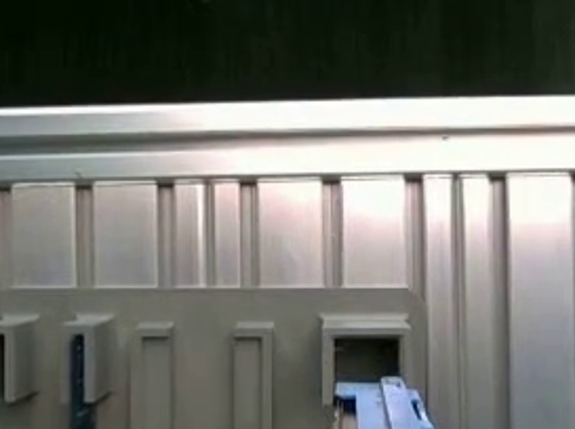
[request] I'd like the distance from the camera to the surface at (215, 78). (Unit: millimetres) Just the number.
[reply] 1225
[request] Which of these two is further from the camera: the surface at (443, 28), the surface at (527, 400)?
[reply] surface at (443, 28)
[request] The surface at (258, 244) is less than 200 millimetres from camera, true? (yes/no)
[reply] no
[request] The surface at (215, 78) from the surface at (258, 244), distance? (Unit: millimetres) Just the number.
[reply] 856
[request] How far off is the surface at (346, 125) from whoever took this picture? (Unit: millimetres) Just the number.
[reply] 398
